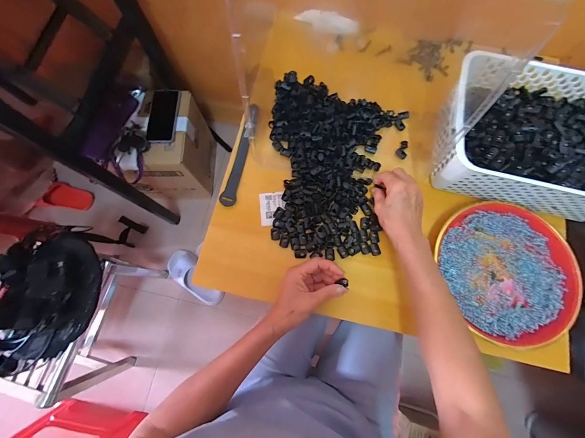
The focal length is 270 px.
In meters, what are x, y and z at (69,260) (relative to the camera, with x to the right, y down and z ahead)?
(-0.546, 0.102, 0.655)

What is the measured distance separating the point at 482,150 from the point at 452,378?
326 millimetres

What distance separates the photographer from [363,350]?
0.459 metres

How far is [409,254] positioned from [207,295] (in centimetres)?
72.0

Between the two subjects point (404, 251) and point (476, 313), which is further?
point (476, 313)

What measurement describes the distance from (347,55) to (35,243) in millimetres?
846

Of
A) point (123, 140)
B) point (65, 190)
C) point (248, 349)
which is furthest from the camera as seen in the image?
point (65, 190)

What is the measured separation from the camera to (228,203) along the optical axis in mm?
465

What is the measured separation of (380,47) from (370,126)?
0.674 feet

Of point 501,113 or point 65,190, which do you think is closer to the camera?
point 501,113

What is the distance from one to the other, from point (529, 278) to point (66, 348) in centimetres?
91.3

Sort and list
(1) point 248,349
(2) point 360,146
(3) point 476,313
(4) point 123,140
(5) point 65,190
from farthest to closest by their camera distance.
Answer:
(5) point 65,190 > (4) point 123,140 > (2) point 360,146 > (3) point 476,313 > (1) point 248,349

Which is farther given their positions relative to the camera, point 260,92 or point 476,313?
point 260,92

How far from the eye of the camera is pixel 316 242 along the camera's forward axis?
0.450 metres

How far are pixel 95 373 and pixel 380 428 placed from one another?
747 mm

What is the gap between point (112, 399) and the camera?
85.9 centimetres

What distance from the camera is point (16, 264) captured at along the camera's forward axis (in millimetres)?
596

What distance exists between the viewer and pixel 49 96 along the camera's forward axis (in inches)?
44.85

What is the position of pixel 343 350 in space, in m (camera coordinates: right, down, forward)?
(0.092, 0.238, 0.482)

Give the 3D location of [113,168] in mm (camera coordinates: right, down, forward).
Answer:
(-494, -140, 740)

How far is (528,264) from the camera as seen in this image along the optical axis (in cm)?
43.2

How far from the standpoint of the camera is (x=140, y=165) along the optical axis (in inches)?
28.27

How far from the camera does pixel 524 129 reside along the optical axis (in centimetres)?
40.9
